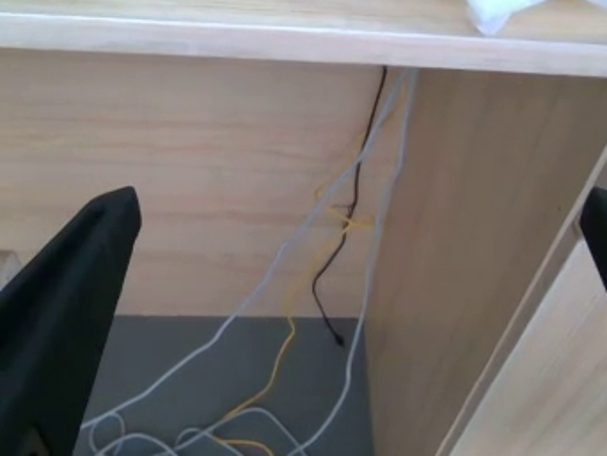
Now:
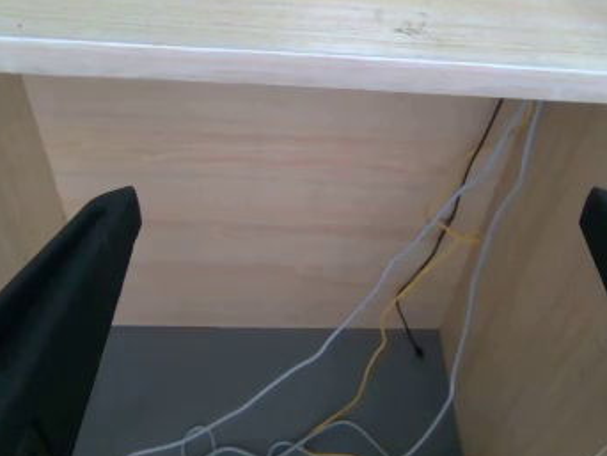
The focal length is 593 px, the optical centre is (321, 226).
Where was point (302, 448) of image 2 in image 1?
[210, 434]
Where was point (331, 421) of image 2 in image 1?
[242, 408]
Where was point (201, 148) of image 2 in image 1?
[91, 132]
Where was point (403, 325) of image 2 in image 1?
[321, 314]
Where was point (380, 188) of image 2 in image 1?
[277, 174]
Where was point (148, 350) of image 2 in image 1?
hidden
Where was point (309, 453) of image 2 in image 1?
[217, 439]
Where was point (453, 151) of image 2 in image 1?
[344, 136]
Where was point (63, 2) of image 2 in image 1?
out of view
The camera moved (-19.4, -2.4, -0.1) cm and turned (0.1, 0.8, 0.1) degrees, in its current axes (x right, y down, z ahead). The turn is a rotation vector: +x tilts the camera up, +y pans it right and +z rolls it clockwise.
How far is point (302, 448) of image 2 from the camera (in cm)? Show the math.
In image 1: (210, 434)
Lens distortion: small
Corrected for the turn = (210, 434) rotated by (-0.1, -0.8, -0.1) degrees = (202, 436)
Parallax in x = 202 - 302 = -100 px
Pixels from centre = 202 - 321 = -119 px
Depth = (focal length * move right - pixels from centre * move ahead) / parallax = (593 * (-19.4) - (-119) * (-0.1)) / (-100) = (-11504.2 - 11.9) / (-100) = -11516.1 / (-100) = 115.2 cm
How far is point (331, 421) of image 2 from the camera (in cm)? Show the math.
In image 1: (242, 408)
Lens distortion: small
Corrected for the turn = (242, 408) rotated by (-0.1, -0.8, -0.1) degrees = (234, 410)
Parallax in x = 234 - 331 = -97 px
Pixels from centre = 234 - 321 = -87 px
Depth = (focal length * move right - pixels from centre * move ahead) / parallax = (593 * (-19.4) - (-87) * (-0.1)) / (-97) = (-11504.2 - 8.7) / (-97) = -11512.9 / (-97) = 118.7 cm
